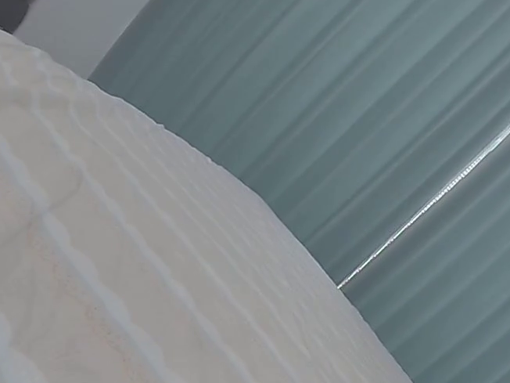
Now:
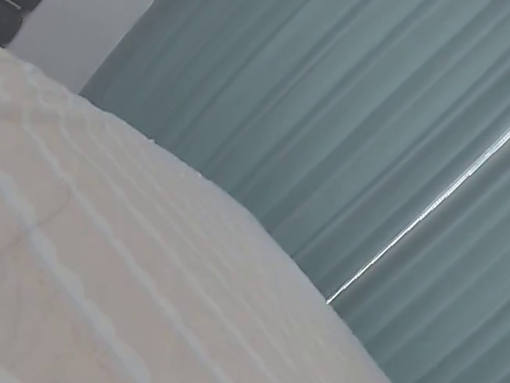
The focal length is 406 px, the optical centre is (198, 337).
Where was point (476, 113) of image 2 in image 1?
[489, 98]
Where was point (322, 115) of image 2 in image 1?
[333, 100]
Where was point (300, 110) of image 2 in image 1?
[311, 94]
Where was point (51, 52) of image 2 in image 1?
[56, 39]
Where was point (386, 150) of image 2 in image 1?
[398, 135]
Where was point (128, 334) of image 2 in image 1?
[142, 317]
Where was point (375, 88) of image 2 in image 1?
[386, 73]
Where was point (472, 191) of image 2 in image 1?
[485, 177]
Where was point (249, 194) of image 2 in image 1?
[260, 179]
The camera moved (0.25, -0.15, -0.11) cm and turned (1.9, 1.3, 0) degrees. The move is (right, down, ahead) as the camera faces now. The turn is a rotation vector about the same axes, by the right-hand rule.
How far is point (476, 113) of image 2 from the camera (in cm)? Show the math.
Match in image 1: (489, 98)
Lens distortion: too large to triangulate
Depth: about 110.7 cm
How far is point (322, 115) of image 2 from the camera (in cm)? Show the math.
Match in image 1: (333, 100)
Lens distortion: too large to triangulate
Depth: about 136.7 cm
